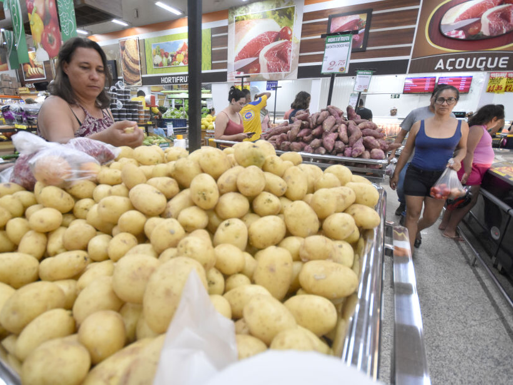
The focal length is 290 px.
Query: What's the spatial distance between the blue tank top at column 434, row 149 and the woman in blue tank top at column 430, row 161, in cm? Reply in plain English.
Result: It's about 10 cm.
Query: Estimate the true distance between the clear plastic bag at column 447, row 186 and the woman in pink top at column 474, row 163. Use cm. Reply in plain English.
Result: It comes to 82 cm.
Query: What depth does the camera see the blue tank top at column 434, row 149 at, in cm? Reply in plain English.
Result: Looks like 252 cm.
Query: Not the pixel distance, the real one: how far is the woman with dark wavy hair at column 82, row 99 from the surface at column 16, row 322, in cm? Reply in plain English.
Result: About 160 cm.
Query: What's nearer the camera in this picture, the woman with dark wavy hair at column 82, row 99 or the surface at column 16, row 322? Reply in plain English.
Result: That's the surface at column 16, row 322.
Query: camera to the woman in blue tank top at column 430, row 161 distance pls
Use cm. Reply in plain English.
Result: Maybe 254 cm.
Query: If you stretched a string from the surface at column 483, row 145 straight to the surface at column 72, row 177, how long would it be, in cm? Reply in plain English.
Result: approx 367 cm
